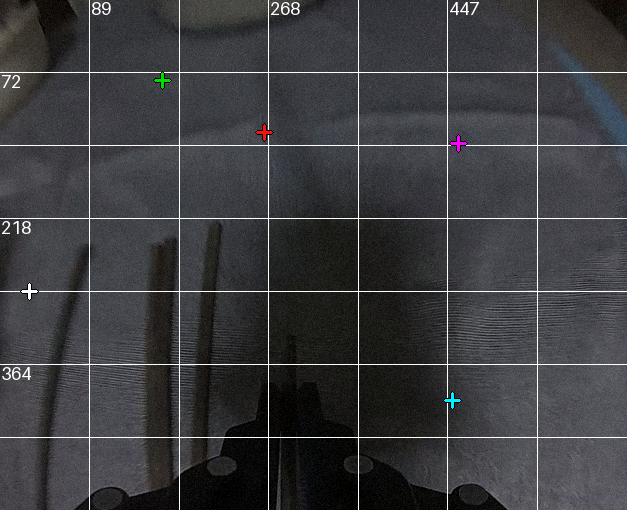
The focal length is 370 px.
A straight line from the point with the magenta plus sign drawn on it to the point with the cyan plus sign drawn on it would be 0.13 metres long.
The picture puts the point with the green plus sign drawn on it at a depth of 0.24 metres.
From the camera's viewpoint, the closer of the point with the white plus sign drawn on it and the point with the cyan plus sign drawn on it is the point with the cyan plus sign drawn on it.
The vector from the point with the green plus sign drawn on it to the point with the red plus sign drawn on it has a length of 0.11 metres.
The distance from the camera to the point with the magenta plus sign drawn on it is 0.18 metres.
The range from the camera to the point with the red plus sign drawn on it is 0.20 metres.
